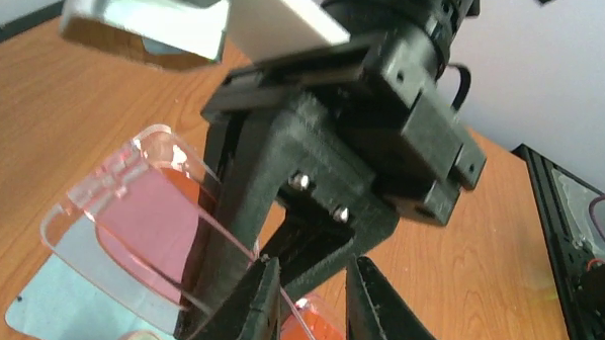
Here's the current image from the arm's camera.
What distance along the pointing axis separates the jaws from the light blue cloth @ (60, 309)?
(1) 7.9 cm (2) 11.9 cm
(2) 11.9 cm
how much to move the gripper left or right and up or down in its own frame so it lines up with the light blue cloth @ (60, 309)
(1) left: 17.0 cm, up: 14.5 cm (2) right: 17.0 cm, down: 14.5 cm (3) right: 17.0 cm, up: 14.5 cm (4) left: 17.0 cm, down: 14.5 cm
(4) left: 17.0 cm, down: 14.5 cm
